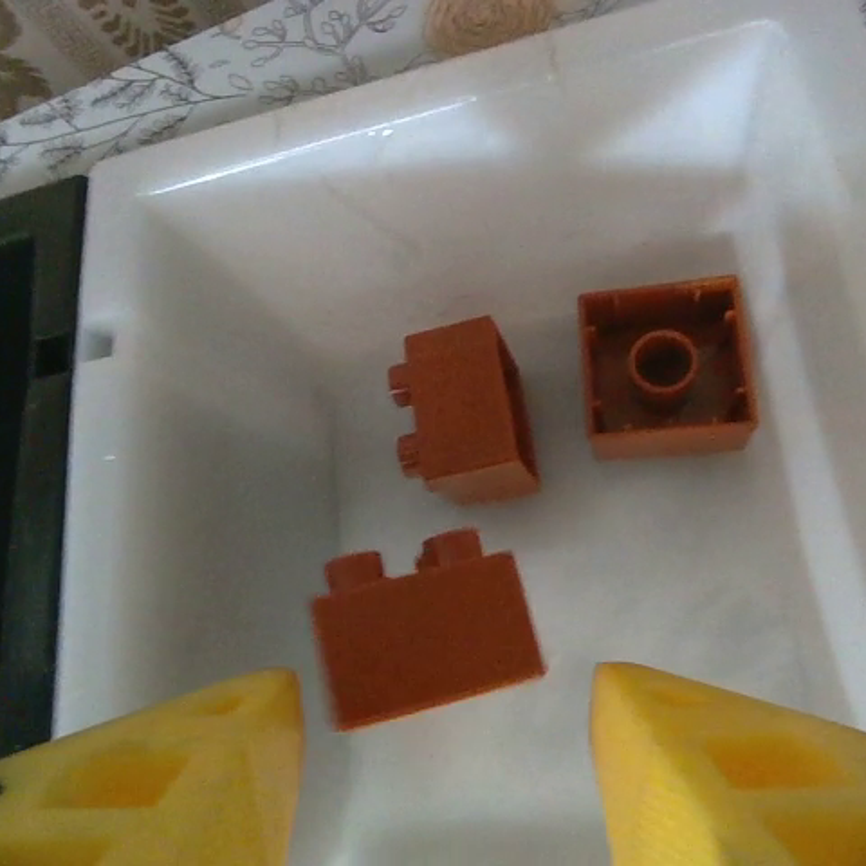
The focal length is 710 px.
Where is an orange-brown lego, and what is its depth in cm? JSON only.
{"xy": [668, 359], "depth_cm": 14.3}
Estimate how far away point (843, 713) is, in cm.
12.9
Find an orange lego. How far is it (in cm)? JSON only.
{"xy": [471, 442], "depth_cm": 13.8}
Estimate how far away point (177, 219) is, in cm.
11.8
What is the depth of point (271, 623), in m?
0.134
